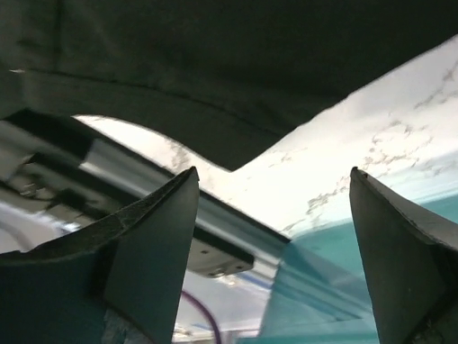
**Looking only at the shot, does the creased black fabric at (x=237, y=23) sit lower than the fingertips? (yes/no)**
No.

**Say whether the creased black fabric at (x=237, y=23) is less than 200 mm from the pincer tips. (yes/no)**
Yes.

